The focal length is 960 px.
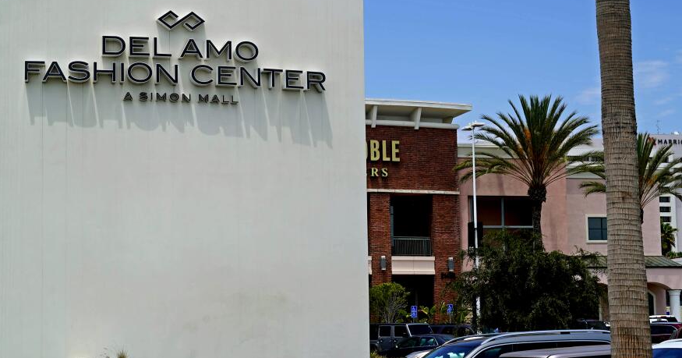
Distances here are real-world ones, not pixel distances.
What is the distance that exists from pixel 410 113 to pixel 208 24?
3338 centimetres

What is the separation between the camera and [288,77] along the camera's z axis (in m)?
20.9

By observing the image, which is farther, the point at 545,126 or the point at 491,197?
the point at 491,197

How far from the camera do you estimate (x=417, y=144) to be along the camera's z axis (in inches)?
2079

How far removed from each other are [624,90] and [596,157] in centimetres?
4199

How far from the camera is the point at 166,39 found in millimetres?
20489

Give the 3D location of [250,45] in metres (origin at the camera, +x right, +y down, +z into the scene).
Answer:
(-1.97, -2.91, 20.83)

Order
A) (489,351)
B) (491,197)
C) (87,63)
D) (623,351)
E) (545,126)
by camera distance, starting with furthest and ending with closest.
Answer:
(491,197)
(545,126)
(87,63)
(489,351)
(623,351)

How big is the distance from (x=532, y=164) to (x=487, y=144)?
978 cm

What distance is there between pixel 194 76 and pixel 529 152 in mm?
30476

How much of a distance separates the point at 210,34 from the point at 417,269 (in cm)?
3365

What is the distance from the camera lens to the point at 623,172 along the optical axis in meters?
9.74

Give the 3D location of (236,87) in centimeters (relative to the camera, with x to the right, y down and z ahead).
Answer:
(-225, -197, 2064)

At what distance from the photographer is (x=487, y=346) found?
1543 cm

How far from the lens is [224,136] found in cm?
2046

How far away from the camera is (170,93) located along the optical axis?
20325 mm

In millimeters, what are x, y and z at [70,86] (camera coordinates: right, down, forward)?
(-5672, -1946, 20096)

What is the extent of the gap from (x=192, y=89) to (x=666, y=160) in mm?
40958

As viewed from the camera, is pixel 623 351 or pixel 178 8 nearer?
pixel 623 351

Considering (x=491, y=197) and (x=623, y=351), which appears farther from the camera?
(x=491, y=197)

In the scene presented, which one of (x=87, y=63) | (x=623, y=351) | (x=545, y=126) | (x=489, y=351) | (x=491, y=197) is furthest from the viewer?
(x=491, y=197)

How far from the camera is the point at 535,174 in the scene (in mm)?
48020

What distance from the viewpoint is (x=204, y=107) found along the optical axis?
20.5m
